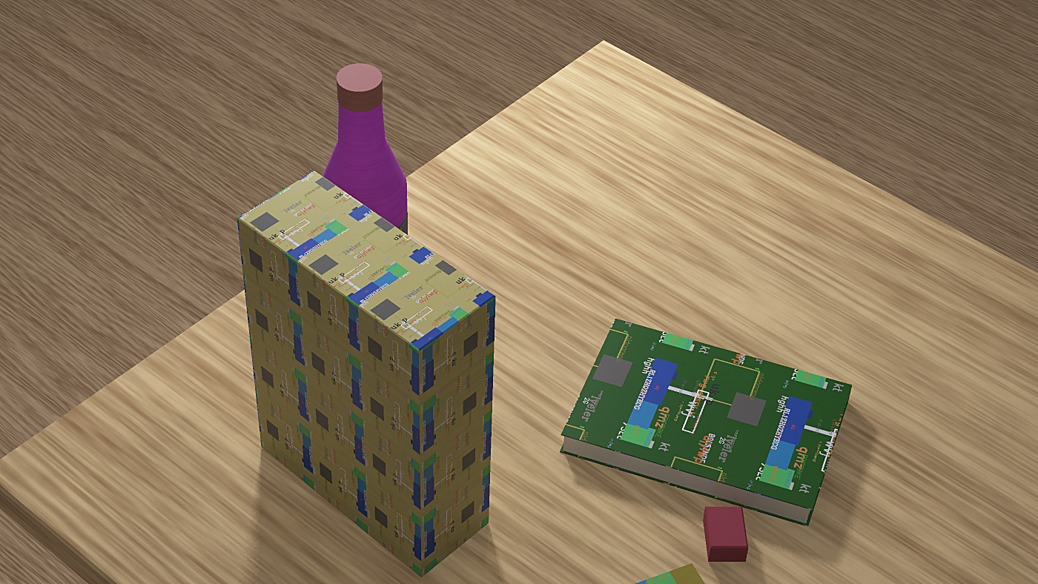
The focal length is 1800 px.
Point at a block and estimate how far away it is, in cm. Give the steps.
Position in the image: (725, 533)
Edge pixels: (725, 506), (725, 561)
Size in the image = 561 − 506 = 55 px
Real size ≈ 3.7 cm
Distance from the camera = focal length × real size / size in the image = 1800 × 3.7 / 55 = 121.1 cm
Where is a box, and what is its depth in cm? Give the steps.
Position in the image: (371, 368)
Edge pixels: (241, 260), (490, 462)
Size in the image = √((490 − 241)² + (462 − 260)²) = 321 px
Real size ≈ 20.5 cm
Distance from the camera = focal length × real size / size in the image = 1800 × 20.5 / 321 = 115.0 cm
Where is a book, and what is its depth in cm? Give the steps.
Position in the image: (708, 421)
Edge pixels: (586, 382), (831, 456)
Size in the image = √((831 − 586)² + (456 − 382)²) = 256 px
Real size ≈ 17.9 cm
Distance from the camera = focal length × real size / size in the image = 1800 × 17.9 / 256 = 125.9 cm
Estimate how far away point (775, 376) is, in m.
1.29
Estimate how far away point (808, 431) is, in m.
1.26
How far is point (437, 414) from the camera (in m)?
1.08
